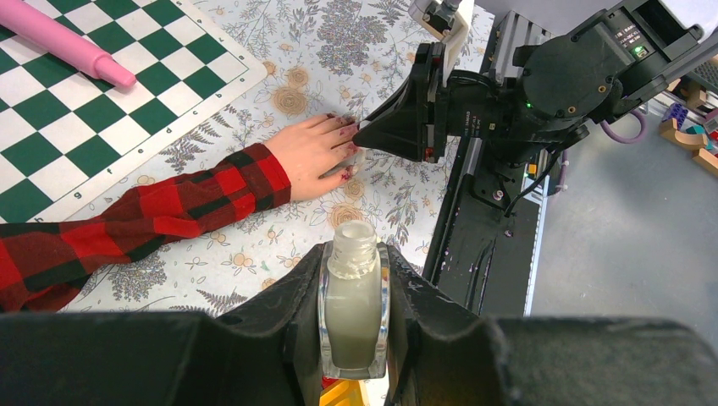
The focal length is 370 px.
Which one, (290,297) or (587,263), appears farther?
(587,263)

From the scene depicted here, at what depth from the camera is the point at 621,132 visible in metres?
0.632

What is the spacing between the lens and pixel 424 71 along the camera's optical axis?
0.307 meters

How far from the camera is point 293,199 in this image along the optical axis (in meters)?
0.404

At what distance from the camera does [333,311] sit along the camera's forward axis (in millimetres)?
102

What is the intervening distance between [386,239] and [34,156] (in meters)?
0.377

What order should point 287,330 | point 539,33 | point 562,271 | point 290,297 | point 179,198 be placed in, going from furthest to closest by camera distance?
1. point 539,33
2. point 562,271
3. point 179,198
4. point 290,297
5. point 287,330

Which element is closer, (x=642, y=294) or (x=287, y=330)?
(x=287, y=330)

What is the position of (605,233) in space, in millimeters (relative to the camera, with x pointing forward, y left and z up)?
(540, -367, -40)

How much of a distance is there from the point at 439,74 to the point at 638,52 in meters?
0.156

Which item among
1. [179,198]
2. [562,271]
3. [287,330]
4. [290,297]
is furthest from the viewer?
[562,271]

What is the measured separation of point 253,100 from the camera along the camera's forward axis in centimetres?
45.6

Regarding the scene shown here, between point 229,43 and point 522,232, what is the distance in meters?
0.465

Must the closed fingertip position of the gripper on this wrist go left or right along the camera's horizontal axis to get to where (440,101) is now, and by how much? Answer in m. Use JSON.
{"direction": "right", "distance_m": 0.070}

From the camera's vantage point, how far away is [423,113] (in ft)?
1.089

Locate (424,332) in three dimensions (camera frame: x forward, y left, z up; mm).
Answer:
(63, -11, -22)

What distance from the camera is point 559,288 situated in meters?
0.480

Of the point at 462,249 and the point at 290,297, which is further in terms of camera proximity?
the point at 462,249

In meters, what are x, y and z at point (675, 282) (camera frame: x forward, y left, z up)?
(0.544, -0.476, -0.114)

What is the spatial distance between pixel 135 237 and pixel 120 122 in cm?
15.5

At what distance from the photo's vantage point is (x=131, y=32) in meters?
0.440

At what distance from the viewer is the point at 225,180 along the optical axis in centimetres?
35.5

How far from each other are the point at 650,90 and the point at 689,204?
1.537 ft

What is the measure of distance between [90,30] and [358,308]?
0.514 meters

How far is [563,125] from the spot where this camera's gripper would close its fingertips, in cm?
20.9

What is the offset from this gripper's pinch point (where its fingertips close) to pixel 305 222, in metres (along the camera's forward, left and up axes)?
(0.268, 0.061, 0.000)

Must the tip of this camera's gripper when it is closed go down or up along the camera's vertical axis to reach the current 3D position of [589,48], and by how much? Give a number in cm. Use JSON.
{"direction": "up", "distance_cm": 12.4}
